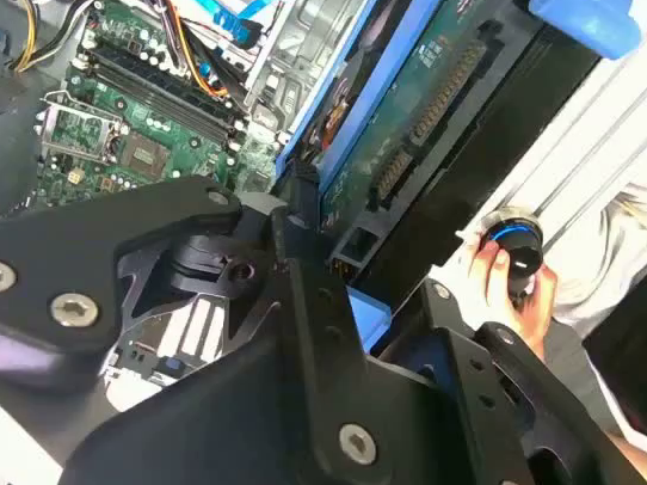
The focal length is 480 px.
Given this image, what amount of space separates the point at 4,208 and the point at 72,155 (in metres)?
0.083

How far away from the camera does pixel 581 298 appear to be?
0.816 m

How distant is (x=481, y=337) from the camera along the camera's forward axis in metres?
0.117

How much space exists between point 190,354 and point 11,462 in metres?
0.460

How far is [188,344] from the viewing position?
50.3cm

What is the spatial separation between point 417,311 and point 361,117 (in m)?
0.061

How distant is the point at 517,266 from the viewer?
1.629 feet

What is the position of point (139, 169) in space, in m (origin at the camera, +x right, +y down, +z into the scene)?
(-0.186, -0.074, 0.473)

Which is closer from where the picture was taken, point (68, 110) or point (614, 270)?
point (68, 110)

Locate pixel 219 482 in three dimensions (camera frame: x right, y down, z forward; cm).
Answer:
(-1.3, 2.9, 5.7)

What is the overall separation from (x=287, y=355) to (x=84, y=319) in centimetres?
3.1

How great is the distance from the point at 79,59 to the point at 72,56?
0.097 feet

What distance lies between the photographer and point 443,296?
122 mm

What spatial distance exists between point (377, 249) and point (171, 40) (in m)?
0.312

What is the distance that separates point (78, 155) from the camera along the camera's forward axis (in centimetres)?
46.2

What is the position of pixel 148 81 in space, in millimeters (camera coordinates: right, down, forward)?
(-152, -140, 406)

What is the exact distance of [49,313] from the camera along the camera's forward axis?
0.062 metres

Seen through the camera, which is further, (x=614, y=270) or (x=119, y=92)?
(x=614, y=270)

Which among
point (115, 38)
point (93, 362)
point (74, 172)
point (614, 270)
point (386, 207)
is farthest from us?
point (614, 270)

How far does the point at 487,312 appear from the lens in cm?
49.5

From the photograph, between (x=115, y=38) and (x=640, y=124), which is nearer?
(x=115, y=38)

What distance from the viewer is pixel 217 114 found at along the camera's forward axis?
0.426 metres

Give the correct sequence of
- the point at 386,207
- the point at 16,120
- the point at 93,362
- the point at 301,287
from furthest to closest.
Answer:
the point at 16,120, the point at 386,207, the point at 301,287, the point at 93,362
